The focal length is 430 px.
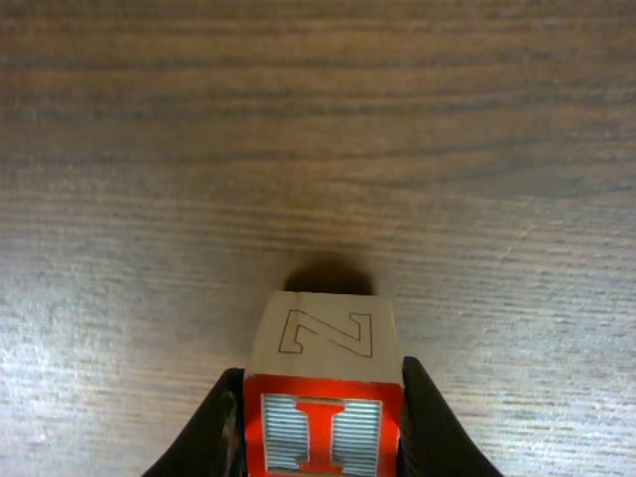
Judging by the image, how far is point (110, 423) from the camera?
0.124 meters

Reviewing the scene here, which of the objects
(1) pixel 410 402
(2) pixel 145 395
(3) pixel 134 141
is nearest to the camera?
(1) pixel 410 402

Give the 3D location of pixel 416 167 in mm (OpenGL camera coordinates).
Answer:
(23, 17, -101)

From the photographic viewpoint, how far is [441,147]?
0.327ft

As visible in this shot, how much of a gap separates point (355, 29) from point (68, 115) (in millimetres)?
69

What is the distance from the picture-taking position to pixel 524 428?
0.121 metres

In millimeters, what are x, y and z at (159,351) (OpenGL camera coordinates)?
(-43, -31, -117)

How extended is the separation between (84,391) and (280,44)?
4.25 inches

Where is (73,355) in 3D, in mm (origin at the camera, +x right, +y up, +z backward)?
(-68, -33, -118)

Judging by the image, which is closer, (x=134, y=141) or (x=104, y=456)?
(x=134, y=141)

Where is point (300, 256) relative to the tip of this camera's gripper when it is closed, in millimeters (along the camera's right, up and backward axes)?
(-2, 29, -13)

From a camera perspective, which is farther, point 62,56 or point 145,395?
point 145,395

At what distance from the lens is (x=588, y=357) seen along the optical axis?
0.114 m

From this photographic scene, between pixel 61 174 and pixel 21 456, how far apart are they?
90 mm

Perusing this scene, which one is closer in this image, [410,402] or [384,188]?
[410,402]

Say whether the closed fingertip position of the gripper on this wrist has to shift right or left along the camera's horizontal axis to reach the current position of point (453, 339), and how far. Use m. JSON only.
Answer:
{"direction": "right", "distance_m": 0.038}

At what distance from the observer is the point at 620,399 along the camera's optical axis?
117 mm

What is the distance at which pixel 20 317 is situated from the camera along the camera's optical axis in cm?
11.5

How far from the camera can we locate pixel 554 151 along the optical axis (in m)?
0.099

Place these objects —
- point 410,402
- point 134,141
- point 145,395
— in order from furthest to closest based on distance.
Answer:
point 145,395 → point 134,141 → point 410,402

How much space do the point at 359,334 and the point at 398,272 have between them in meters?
0.023

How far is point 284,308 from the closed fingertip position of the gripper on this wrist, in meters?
0.019

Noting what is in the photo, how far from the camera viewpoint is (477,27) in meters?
0.093

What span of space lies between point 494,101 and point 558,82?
14 mm

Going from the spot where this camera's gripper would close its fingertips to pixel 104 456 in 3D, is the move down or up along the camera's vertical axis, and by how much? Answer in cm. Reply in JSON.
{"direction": "down", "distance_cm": 3.2}

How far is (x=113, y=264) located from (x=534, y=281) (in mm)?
107

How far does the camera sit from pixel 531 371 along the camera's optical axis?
0.116 m
